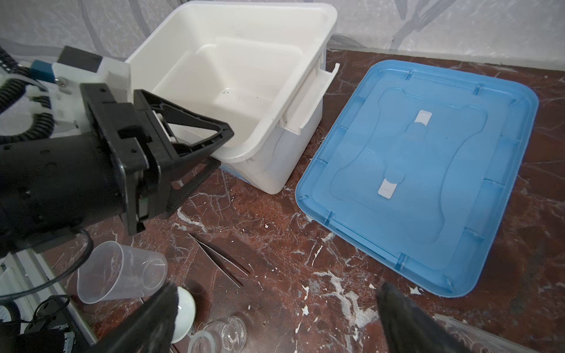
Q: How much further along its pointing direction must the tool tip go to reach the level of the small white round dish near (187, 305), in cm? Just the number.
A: 12.9
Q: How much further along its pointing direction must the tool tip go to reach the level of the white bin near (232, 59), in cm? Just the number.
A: 42.1
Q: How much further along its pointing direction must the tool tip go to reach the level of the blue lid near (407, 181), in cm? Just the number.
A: 20.4
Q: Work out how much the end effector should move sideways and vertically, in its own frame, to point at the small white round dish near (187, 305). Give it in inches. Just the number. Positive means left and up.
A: +5.2, -8.3
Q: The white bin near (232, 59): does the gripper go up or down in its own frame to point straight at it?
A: up
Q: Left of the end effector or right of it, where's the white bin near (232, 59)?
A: left
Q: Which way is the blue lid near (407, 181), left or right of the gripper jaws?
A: right
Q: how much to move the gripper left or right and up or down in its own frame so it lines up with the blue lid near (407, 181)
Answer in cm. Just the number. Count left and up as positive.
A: -20.4, -5.4
